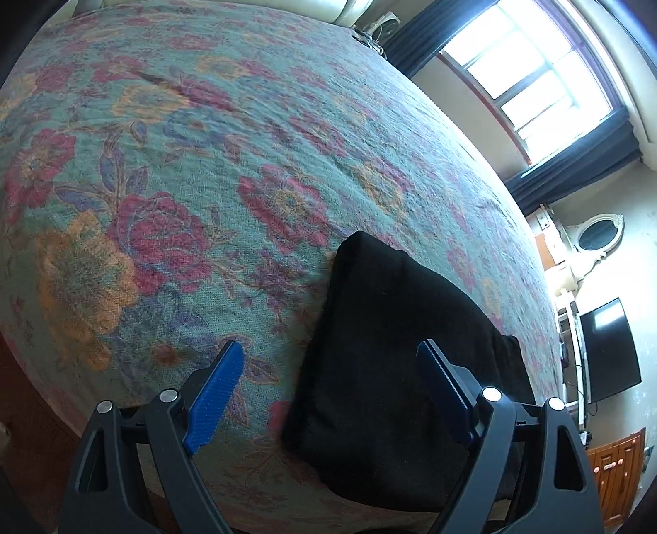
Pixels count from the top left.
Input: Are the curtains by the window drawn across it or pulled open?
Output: The curtains are pulled open to the sides.
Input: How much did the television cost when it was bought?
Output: Can't tell from the photo
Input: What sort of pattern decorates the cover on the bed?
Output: A multicoloured floral pattern
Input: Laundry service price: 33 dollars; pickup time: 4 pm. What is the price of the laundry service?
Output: The laundry service costs 33 dollars.
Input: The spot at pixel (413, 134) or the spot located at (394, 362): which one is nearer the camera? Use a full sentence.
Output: Of the two, the spot at pixel (413, 134) and the spot located at (394, 362), the one nearest the camera is the spot located at (394, 362).
